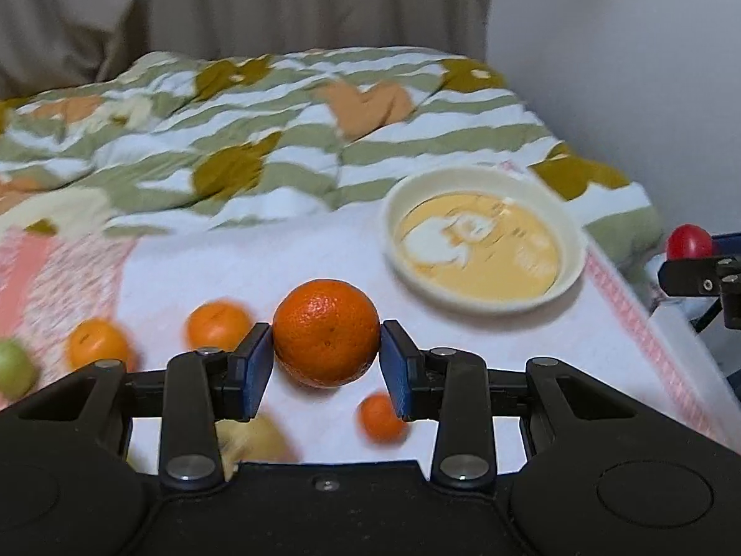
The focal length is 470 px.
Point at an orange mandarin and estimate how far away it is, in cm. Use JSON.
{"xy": [327, 333], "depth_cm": 14.0}
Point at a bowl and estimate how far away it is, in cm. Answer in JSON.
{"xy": [405, 198], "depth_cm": 46.5}
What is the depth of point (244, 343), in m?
0.126
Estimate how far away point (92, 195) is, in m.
0.781
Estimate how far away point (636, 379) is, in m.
0.310
